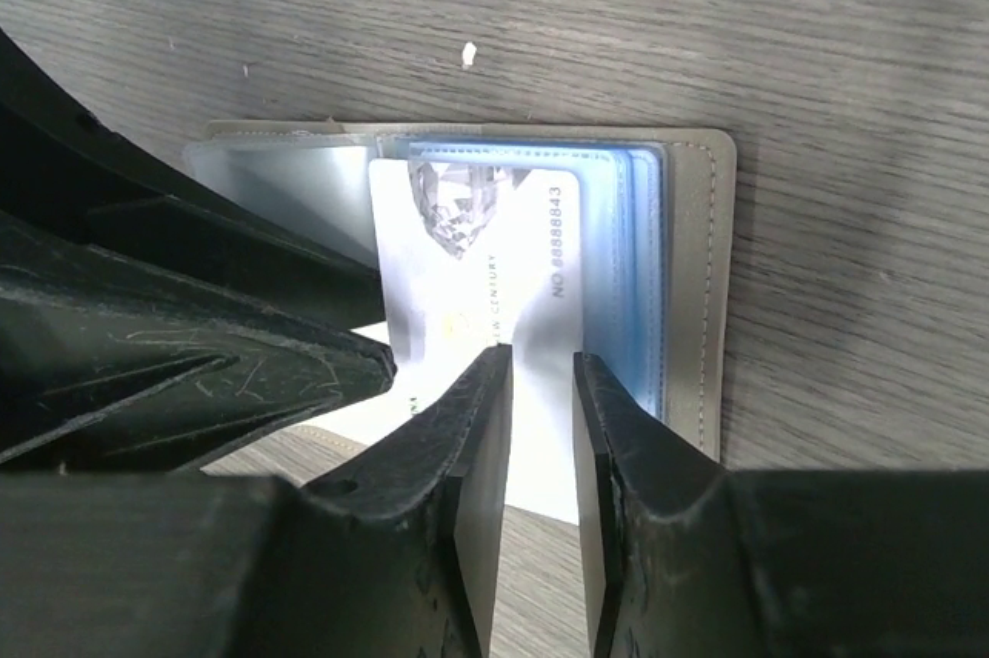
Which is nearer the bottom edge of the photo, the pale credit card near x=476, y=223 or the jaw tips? the jaw tips
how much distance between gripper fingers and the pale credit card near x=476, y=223 3.5 centimetres
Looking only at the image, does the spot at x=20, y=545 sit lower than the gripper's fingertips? yes
